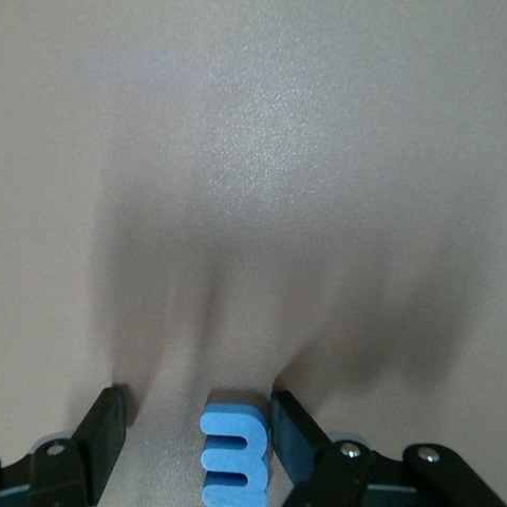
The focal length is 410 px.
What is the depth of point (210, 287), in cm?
14.8
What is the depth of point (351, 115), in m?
0.137
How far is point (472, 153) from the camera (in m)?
0.133
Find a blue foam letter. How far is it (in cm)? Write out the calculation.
Position in the image: (235, 462)
Endpoints: (200, 456), (265, 454)
Size in pixels = √((265 − 200)² + (456 − 454)²) = 65 px
Real size ≈ 2.3 cm
Depth = focal length × real size / size in pixels = 410 × 2.3 / 65 = 14.5 cm
